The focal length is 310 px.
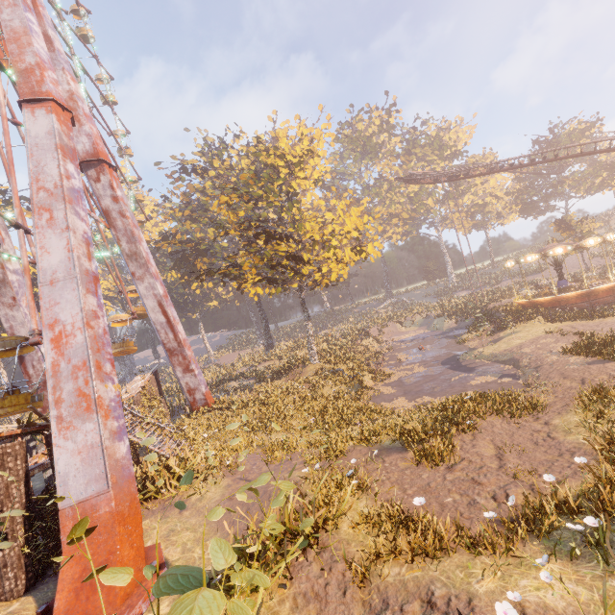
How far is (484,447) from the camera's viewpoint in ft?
28.0

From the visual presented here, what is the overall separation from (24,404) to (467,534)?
13427 millimetres

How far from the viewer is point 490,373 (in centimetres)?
1603

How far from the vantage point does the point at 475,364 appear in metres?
18.3

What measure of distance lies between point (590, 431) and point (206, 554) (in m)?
9.83

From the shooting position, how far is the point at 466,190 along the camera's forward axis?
58.2 metres

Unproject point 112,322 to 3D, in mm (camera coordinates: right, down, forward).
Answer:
(-13724, 1050, 21688)

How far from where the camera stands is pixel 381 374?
21.0 meters

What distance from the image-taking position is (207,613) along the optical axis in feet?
7.44

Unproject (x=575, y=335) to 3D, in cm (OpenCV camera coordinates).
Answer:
(1463, 155, 1681)

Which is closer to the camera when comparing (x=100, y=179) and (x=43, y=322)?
(x=43, y=322)

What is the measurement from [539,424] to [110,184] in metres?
21.3

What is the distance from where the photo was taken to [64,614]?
596cm

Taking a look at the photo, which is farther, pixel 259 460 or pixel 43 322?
pixel 259 460

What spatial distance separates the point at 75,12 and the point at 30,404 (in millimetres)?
41455

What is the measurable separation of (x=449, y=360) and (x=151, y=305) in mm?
19390

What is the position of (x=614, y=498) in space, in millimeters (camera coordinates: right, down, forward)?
(4973, 3089, 4980)

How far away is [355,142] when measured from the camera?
62.2m

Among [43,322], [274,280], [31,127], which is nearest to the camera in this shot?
[43,322]

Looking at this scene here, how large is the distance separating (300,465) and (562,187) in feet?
213

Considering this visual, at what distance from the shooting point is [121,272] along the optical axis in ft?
224

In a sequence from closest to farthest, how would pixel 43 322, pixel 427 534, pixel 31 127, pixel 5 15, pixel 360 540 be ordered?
pixel 427 534, pixel 360 540, pixel 43 322, pixel 31 127, pixel 5 15

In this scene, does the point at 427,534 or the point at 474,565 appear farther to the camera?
the point at 427,534
